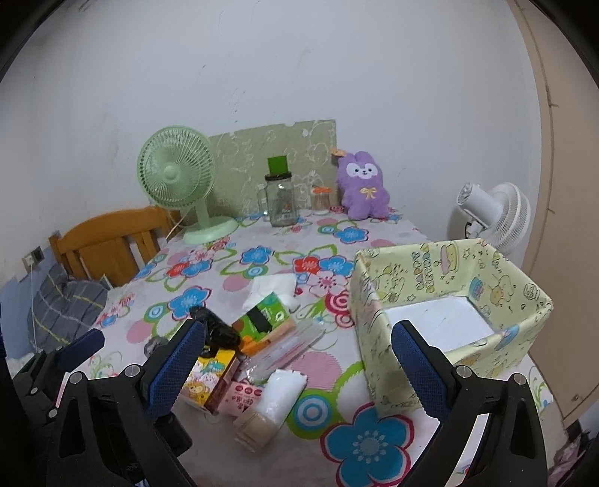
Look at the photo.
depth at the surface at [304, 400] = 20.0 centimeters
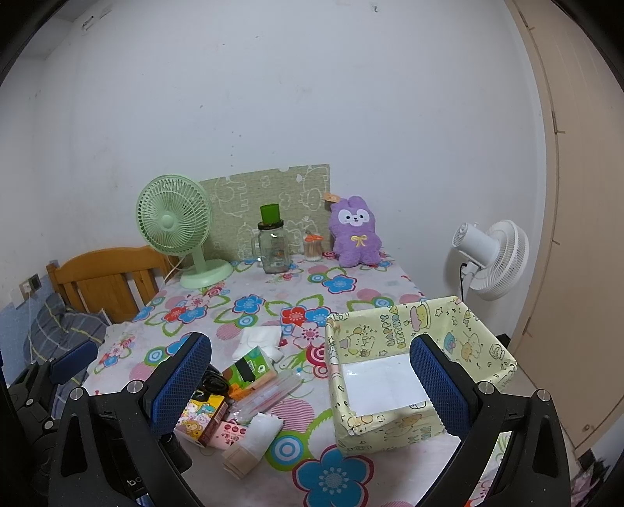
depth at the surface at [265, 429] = 23.0 centimeters
